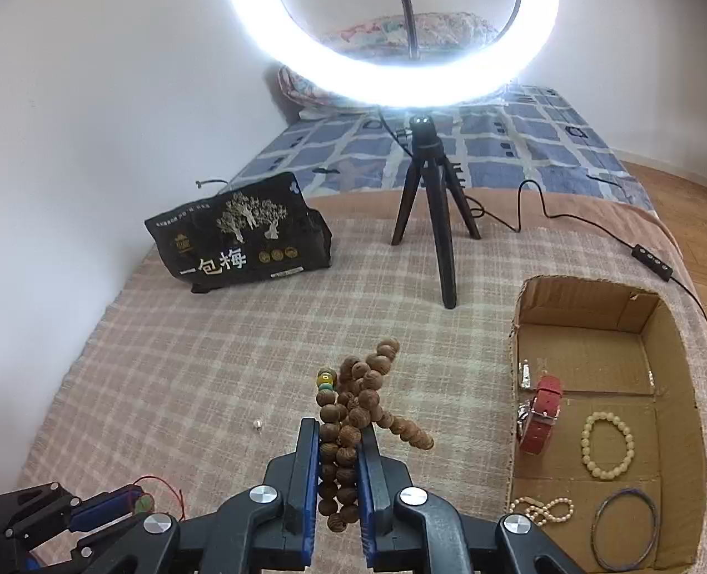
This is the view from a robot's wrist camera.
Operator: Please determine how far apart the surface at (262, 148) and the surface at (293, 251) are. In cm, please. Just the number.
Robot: 74.1
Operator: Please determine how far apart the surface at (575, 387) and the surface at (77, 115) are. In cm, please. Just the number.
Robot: 84.6
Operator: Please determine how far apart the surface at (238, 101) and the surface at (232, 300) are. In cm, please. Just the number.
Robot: 73.4
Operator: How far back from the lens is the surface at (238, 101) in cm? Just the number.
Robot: 87.5
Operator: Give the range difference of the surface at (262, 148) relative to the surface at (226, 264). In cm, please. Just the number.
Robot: 56.1
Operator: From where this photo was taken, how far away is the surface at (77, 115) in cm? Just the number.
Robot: 42.5
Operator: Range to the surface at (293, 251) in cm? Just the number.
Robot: 43.3
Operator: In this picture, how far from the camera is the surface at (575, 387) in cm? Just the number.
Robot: 25.7
